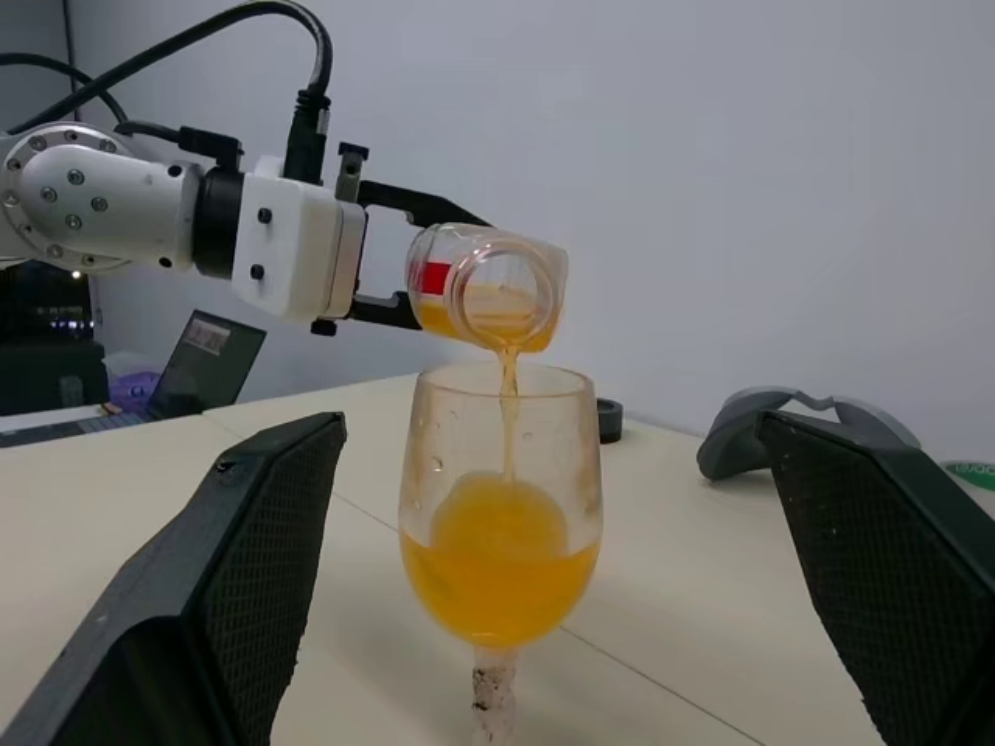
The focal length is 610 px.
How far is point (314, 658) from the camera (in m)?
0.294
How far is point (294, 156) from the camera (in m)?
0.222
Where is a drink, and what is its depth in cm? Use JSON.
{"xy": [499, 578], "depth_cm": 18.4}
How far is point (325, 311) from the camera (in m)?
0.222
